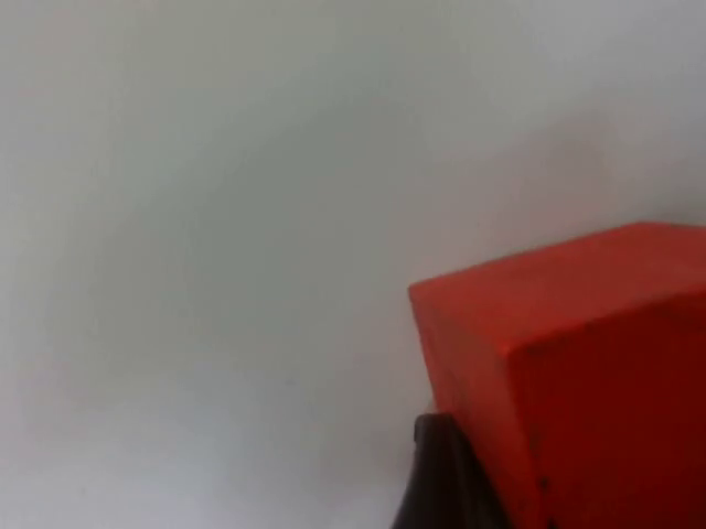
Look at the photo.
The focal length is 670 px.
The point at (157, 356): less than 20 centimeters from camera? yes
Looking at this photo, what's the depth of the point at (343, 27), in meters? I'd estimate 0.118 meters.
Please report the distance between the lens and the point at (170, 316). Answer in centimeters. Looks like 11.7 centimeters.
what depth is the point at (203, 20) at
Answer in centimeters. That's 11.3 centimeters.
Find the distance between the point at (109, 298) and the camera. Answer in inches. I'd say 4.5 inches.
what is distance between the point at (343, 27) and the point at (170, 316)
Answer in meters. Around 0.059 meters, point to point.
